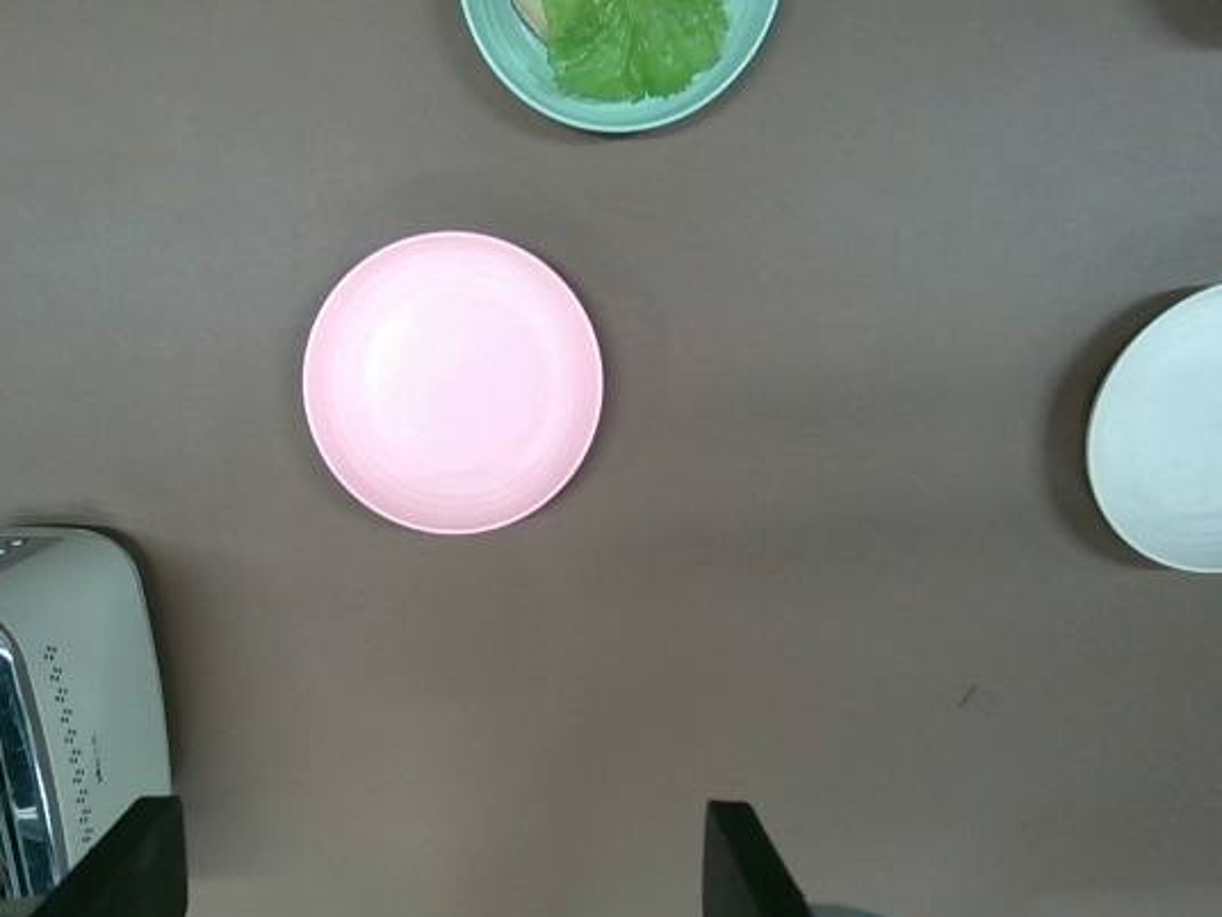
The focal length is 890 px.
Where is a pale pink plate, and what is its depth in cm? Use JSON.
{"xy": [450, 384], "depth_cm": 60.7}
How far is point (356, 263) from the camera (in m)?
0.59
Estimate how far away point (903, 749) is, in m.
0.66
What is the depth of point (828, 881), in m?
0.69
